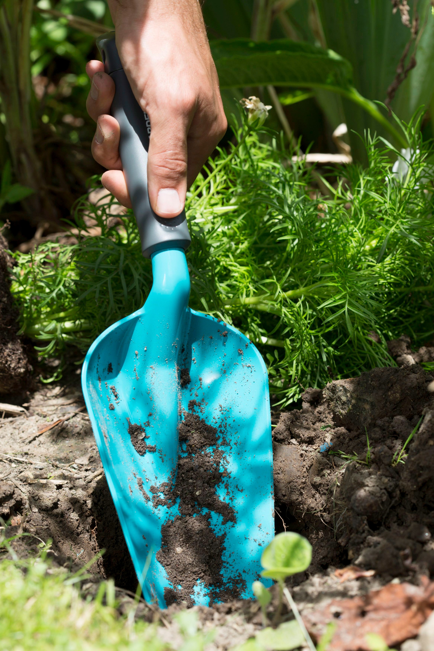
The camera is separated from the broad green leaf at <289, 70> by 50.0 cm.
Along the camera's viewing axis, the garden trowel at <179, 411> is 38.9 cm out.
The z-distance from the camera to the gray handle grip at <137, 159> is 37.3 cm.
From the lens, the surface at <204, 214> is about 45.7 cm away.
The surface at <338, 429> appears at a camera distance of 37.9 cm.
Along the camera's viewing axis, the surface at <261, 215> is 46.0 cm out.
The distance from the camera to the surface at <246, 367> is 39.5 cm.
